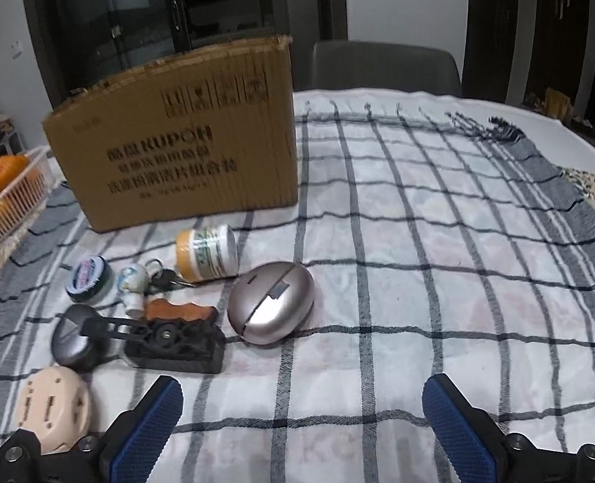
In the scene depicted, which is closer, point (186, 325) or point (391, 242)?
point (186, 325)

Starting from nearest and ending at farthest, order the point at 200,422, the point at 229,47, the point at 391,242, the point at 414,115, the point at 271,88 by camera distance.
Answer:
the point at 200,422 < the point at 271,88 < the point at 391,242 < the point at 229,47 < the point at 414,115

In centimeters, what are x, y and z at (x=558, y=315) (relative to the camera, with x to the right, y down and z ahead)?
(21.0, 4.9, 17.5)

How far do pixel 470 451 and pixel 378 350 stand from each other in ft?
0.38

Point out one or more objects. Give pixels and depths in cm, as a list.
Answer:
- round tin [91, 276]: 22.5 cm
- dark oval case [72, 342]: 16.7 cm
- silver oval case [271, 303]: 17.7 cm
- cardboard box [181, 148]: 23.5 cm
- chair [383, 68]: 60.7 cm

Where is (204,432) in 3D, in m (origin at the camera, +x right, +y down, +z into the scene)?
(-0.055, 0.107, 0.144)

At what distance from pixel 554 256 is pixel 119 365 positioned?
0.39 m

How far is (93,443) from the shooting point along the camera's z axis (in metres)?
0.06

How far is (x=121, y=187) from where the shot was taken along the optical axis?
256 mm

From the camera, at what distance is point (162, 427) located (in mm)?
82

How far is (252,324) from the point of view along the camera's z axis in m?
0.17

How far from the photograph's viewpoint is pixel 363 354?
17.5 cm

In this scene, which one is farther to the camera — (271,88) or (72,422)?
(271,88)

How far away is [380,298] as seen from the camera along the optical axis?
205 mm

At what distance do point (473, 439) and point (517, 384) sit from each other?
0.426ft

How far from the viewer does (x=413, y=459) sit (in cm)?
12.3

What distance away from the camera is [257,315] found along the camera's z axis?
0.17m

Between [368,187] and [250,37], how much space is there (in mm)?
3171
